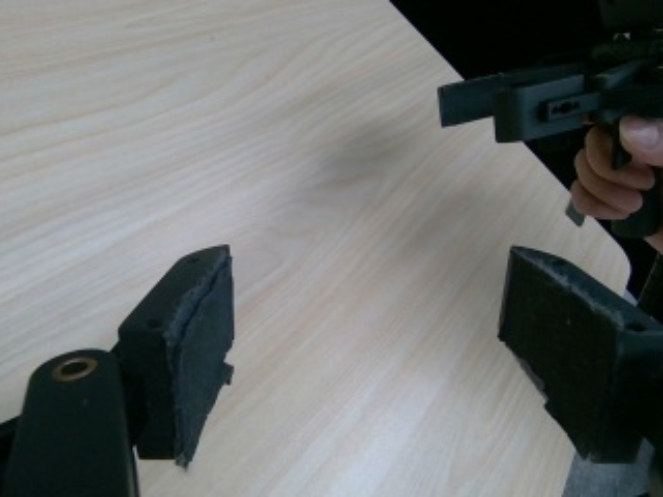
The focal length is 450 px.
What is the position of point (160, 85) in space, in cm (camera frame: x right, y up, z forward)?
(-11.0, 10.5, 28.9)

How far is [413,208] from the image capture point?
0.35 m

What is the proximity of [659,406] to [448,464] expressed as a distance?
0.702ft

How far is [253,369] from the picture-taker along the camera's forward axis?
231 mm

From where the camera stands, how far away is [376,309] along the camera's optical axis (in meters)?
0.29

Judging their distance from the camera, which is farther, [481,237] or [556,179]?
[556,179]

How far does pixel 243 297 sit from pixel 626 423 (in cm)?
20.1

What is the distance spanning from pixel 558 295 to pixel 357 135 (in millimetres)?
294

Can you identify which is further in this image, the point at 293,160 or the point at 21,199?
the point at 293,160

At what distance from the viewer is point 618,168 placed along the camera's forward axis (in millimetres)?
229

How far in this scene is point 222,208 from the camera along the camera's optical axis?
0.27 metres

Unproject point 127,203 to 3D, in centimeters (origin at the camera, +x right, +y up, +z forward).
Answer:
(-11.0, 2.4, 24.1)

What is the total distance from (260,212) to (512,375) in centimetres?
20.6

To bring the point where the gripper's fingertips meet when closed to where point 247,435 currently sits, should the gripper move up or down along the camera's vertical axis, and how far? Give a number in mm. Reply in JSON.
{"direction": "down", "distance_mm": 82}

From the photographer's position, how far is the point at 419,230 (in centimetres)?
33.9

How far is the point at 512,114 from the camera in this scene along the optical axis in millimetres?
199

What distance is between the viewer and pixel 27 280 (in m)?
0.20

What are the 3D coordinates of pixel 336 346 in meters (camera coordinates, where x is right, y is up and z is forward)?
(0.003, -0.057, 0.260)

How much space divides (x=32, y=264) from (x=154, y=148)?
0.10 metres

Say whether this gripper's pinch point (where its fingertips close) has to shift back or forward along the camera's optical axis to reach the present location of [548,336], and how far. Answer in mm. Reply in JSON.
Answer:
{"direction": "back", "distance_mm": 29}

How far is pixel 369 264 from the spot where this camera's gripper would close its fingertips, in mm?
188

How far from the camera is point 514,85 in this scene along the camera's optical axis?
0.674 ft

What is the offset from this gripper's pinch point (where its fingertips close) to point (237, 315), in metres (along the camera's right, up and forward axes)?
(-0.060, -0.028, 0.127)

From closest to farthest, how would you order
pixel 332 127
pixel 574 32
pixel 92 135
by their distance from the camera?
pixel 92 135
pixel 332 127
pixel 574 32

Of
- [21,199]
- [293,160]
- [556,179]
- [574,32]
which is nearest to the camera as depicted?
[21,199]

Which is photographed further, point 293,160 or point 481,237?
point 481,237

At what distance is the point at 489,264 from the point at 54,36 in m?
0.34
